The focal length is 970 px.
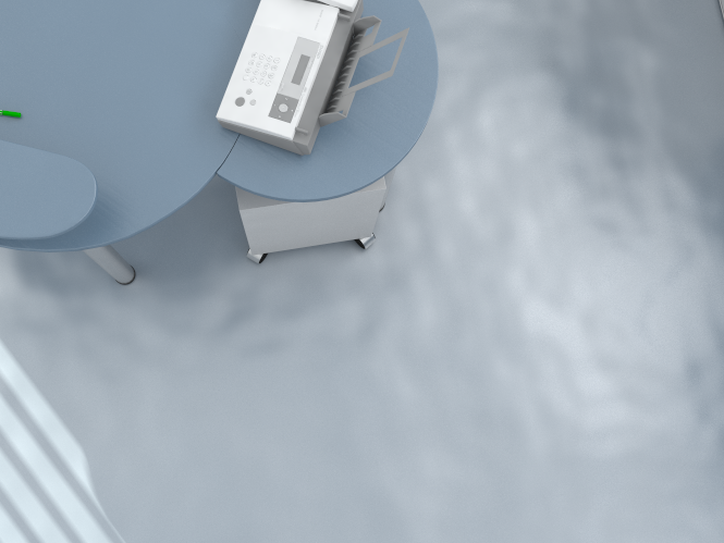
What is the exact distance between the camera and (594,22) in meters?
3.07

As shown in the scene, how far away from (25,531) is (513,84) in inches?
76.8

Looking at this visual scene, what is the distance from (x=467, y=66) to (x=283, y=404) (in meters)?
1.18

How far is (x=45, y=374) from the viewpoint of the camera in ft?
9.10

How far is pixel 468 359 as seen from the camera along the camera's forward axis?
2850mm

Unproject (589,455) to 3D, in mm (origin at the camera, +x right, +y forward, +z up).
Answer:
(673, 2819, -544)

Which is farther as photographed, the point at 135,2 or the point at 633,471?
the point at 633,471

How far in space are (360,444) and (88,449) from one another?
2.54 ft

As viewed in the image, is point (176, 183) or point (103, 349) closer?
point (176, 183)

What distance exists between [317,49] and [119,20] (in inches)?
17.9

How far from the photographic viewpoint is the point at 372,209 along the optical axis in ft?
8.17

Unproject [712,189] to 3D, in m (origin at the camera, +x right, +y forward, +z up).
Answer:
(1.09, 2.99, 0.25)

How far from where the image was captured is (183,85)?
7.08 feet

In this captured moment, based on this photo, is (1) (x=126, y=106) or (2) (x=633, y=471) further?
(2) (x=633, y=471)

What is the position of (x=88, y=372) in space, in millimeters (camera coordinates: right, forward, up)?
(-785, 2781, -292)

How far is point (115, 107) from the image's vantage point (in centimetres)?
214

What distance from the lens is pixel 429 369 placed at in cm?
284

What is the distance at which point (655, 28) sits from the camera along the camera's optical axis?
10.1 feet

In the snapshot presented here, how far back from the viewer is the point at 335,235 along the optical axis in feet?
8.95

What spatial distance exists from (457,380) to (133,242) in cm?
104

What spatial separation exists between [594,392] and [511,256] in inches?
18.8
